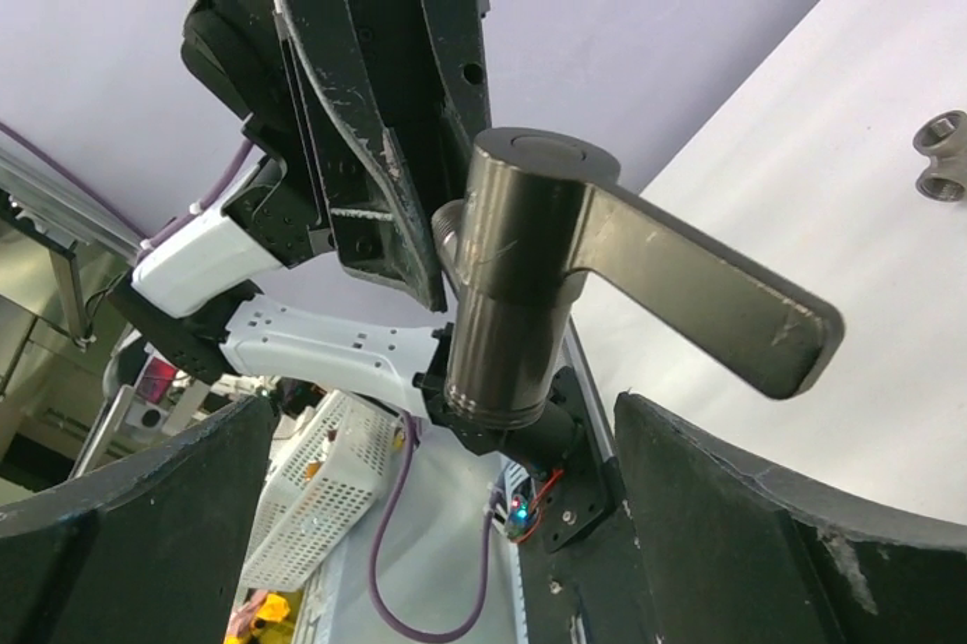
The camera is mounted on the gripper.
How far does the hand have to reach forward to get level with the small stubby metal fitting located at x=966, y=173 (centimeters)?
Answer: Approx. 19.1 centimeters
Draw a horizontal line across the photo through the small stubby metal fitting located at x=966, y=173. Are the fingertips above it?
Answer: No
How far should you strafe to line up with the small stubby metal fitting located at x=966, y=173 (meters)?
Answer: Right 0.282 meters
